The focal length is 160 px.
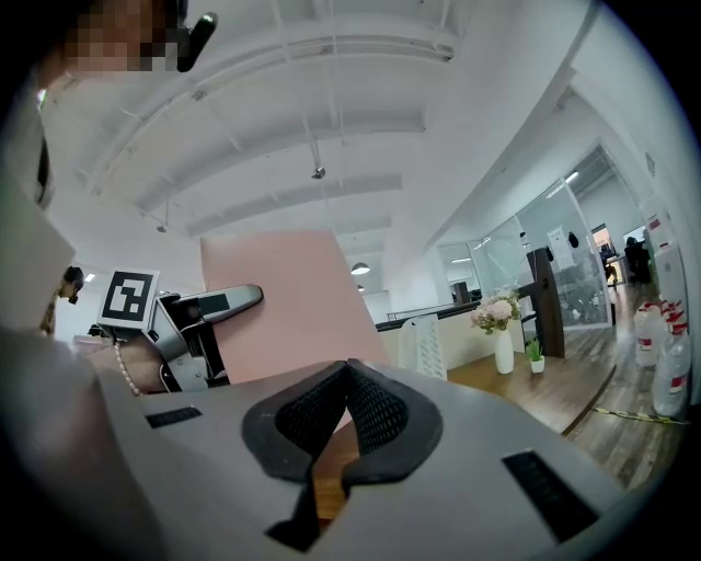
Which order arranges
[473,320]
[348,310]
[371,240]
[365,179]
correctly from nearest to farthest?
[348,310]
[473,320]
[365,179]
[371,240]

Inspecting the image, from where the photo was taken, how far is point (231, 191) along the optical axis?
2549 millimetres

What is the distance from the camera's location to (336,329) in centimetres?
22.2

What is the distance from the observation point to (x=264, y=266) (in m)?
0.219

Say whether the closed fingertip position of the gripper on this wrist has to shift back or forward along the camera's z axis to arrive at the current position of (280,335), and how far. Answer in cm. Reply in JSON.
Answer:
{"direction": "forward", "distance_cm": 8.1}

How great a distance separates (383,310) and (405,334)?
20.979ft

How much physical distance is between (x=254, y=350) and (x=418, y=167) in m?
3.308

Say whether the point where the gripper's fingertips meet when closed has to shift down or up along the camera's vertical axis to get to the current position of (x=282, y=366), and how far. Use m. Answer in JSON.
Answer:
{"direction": "down", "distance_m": 0.049}

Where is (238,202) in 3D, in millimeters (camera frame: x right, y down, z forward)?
(-2302, -1566, 2863)

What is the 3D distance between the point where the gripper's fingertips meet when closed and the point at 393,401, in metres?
0.052

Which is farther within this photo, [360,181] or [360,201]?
[360,201]

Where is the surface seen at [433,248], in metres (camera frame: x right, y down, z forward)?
(1.790, -0.639, 3.300)

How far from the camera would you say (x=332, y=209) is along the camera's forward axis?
3.670m

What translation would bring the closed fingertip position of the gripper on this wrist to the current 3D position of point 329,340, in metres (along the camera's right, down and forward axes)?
(-0.020, 0.030, 0.103)

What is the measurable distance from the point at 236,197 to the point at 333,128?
227.0cm

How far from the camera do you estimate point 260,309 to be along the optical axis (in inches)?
7.47

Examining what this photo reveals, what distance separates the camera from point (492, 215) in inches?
108.93

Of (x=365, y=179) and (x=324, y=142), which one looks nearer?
(x=324, y=142)

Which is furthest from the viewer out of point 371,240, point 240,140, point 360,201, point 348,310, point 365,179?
point 371,240

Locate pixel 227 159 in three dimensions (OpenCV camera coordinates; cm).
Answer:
(-194.2, -188.1, 192.6)

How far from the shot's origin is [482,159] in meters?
1.190

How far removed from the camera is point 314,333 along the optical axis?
0.679 feet

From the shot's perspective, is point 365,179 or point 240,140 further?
point 365,179

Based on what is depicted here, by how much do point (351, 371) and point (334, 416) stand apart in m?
0.031

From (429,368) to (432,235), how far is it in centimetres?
268.3

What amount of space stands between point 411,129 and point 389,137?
36.9 cm

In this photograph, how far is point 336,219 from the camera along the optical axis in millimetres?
4010
